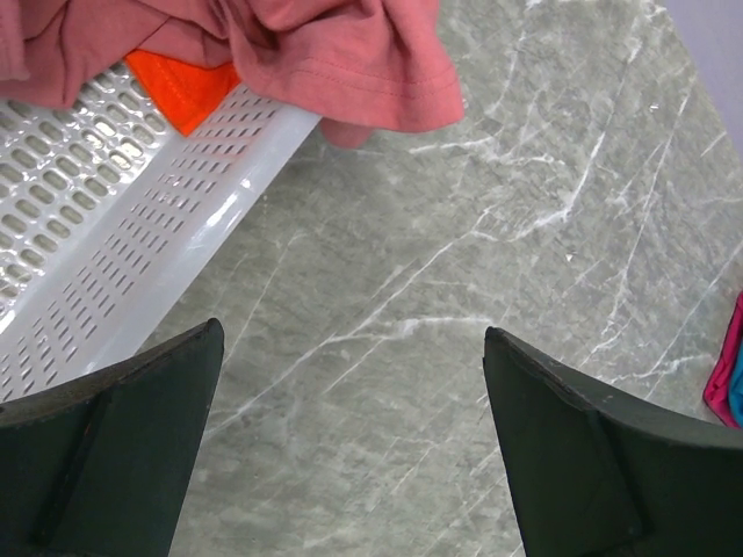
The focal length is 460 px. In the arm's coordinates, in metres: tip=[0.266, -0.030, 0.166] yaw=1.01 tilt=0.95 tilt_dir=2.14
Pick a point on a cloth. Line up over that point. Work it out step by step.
Cloth: at (362, 63)
Spot straight below the gripper: (235, 298)
Offset right in the picture ~ 0.023 m
Offset up in the picture ~ 0.106 m
Picture right, in the arm's axes = (cos(yaw), sin(yaw)) = (cos(1.01), sin(1.01)) = (0.532, 0.847)
Picture up, in the arm's axes = (-sin(yaw), cos(yaw)) = (-0.847, 0.532)
Move = offset right * picture right + offset up * picture up = 0.023 * (0.532, 0.847) + 0.106 * (-0.847, 0.532) = (-0.078, 0.076) m
Goal = tip + move = (0.266, -0.030) + (-0.078, 0.076) = (0.188, 0.046) m
Length of the move = sqrt((-0.078)**2 + 0.076**2) = 0.109 m
Lined up to begin with (within 0.02 m)? 0.109 >= 0.02, so no
